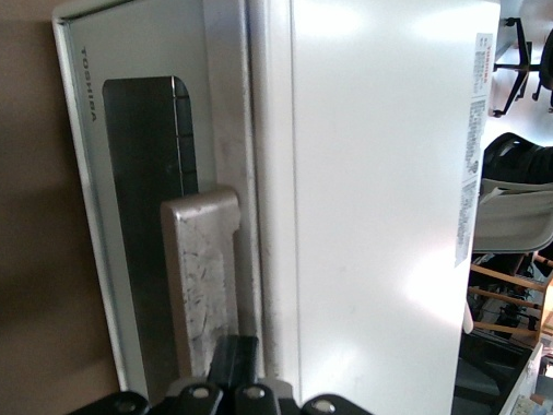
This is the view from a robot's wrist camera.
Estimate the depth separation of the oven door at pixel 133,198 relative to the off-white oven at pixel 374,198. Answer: Depth difference is 3.8 centimetres.
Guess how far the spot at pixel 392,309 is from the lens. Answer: Somewhere near 23.0 centimetres.
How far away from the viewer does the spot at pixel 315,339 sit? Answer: It's about 18.3 centimetres away.
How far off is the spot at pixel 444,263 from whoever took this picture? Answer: About 27.1 centimetres.
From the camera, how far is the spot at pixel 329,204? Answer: About 17.1 centimetres from the camera.
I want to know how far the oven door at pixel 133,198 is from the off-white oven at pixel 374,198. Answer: Estimated: 13.0 centimetres.
